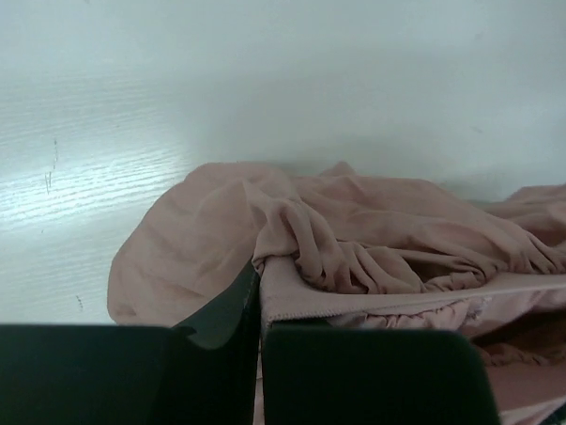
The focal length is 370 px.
### Does the surface at x=504, y=84 lie farther from the camera than the surface at x=119, y=31?
Yes

### How far back from the lens is the surface at x=9, y=187 in mm? Just the number.
299

### distance the surface at x=384, y=140 and the surface at x=297, y=80
(Unit: mm) Just the number.
106

